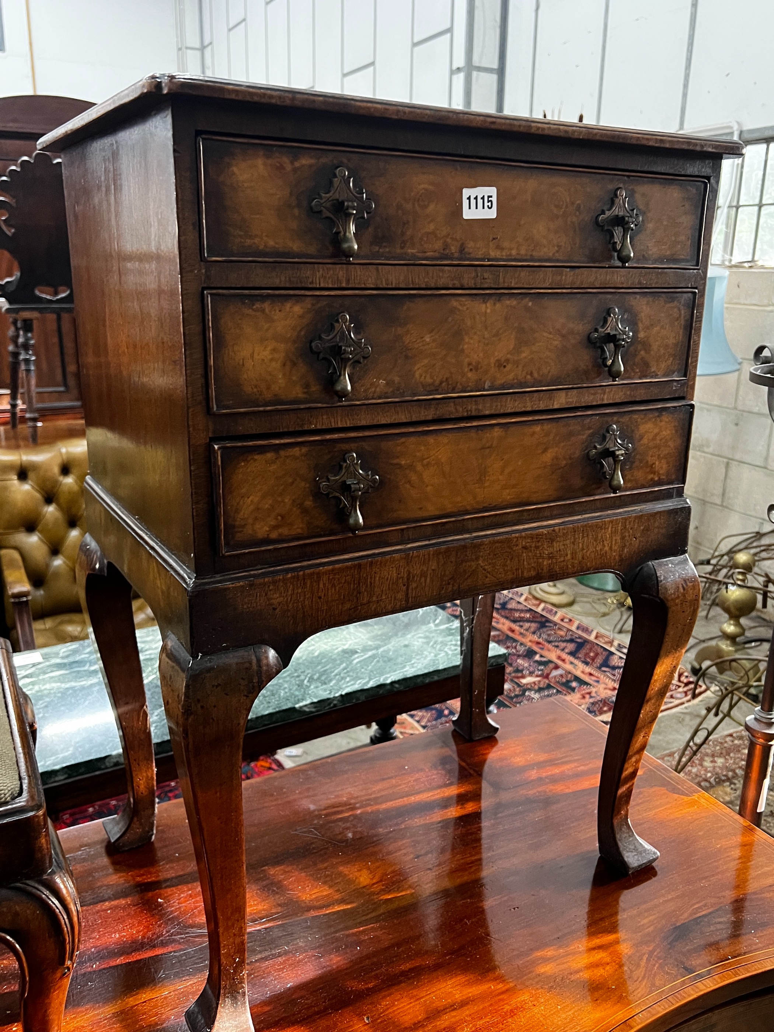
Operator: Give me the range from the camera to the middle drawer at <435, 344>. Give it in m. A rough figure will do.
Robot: 1.14 meters
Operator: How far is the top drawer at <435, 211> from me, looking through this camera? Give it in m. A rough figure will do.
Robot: 1.11 meters
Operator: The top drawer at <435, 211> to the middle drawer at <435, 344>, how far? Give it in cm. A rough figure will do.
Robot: 11 centimeters
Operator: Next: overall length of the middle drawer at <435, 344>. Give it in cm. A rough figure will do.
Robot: 42 centimeters
